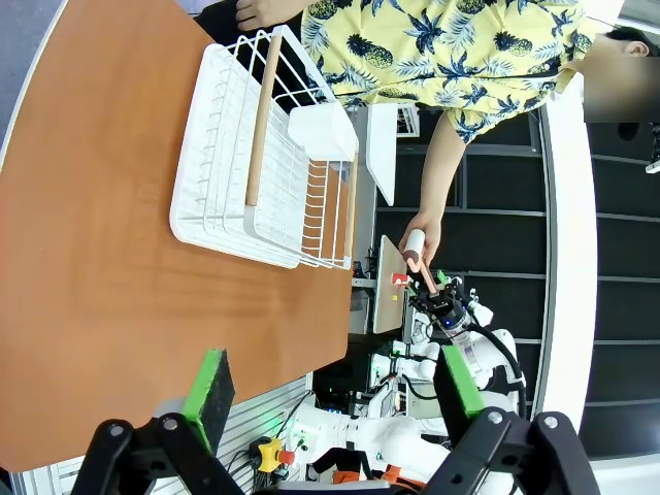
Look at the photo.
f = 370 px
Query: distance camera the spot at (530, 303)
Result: 281.4 centimetres
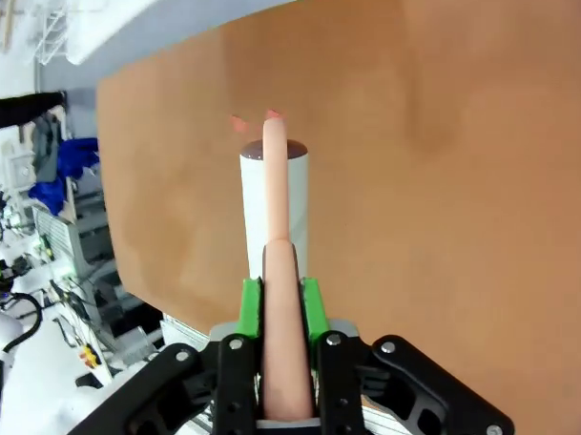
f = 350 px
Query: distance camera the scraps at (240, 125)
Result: 48.5 centimetres
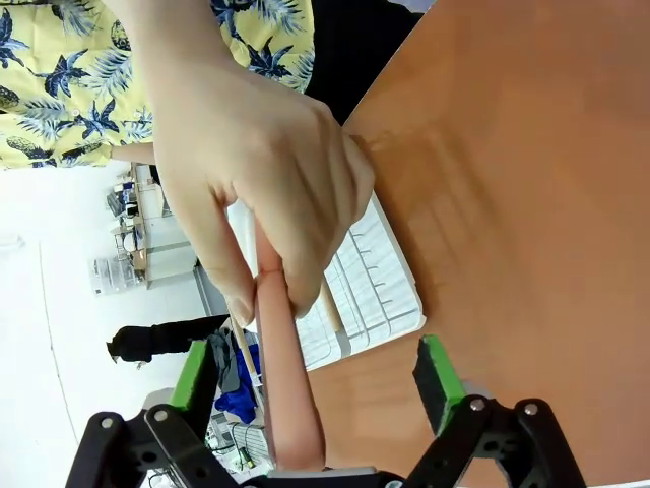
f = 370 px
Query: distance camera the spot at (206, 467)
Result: 7.6 centimetres
